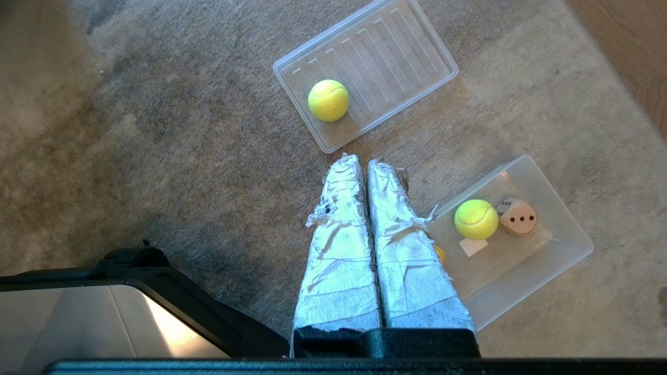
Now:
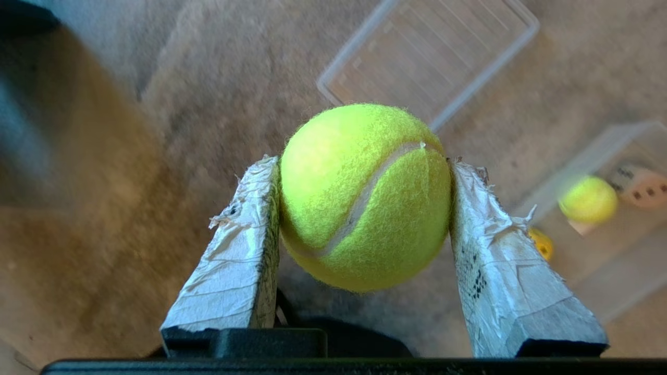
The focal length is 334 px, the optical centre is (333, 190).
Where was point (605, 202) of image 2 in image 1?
[489, 219]
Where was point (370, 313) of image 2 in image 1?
[261, 307]
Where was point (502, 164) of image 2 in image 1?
[414, 178]
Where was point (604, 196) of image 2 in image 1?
[489, 213]
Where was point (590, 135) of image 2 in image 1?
[484, 169]
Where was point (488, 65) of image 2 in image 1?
[417, 93]
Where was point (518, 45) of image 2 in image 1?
[441, 84]
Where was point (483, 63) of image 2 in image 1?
[413, 90]
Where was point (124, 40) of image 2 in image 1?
out of view
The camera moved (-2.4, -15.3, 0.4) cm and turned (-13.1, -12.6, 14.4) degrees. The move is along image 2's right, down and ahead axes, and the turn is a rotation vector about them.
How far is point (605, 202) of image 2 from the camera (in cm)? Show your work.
Same point in image 1: (489, 219)
Lens distortion: small
Corrected for the turn = (489, 219) rotated by (13.1, 12.6, -14.4) degrees = (587, 84)
Disparity in y = 84 - 202 = -118 px
Pixels from centre = 84 - 190 = -106 px
Depth = (focal length · move down - pixels from centre · move ahead) / disparity = (334 · (-15.3) - (-106) · 0.4) / (-118) = (-5110.2 - (-42.4)) / (-118) = -5067.8 / (-118) = 42.9 cm
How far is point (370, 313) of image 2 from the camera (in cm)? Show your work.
Same point in image 1: (261, 307)
Lens distortion: small
Corrected for the turn = (261, 307) rotated by (13.1, 12.6, -14.4) degrees = (357, 230)
Disparity in y = 230 - 313 = -83 px
Pixels from centre = 230 - 190 = 40 px
Depth = (focal length · move down - pixels from centre · move ahead) / disparity = (334 · (-15.3) - 40 · 0.4) / (-83) = (-5110.2 - 16) / (-83) = -5126.2 / (-83) = 61.8 cm
